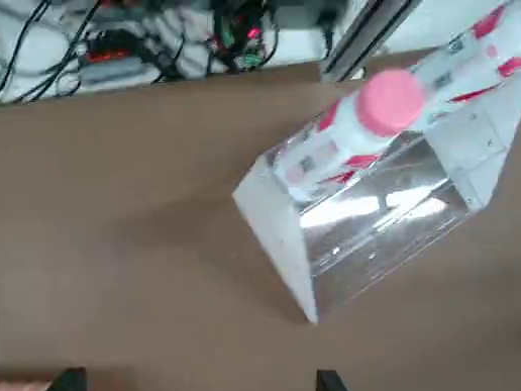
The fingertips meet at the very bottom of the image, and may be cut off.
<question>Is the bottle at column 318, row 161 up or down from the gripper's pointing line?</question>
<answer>Up.</answer>
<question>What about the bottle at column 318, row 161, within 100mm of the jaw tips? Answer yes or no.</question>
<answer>No.</answer>
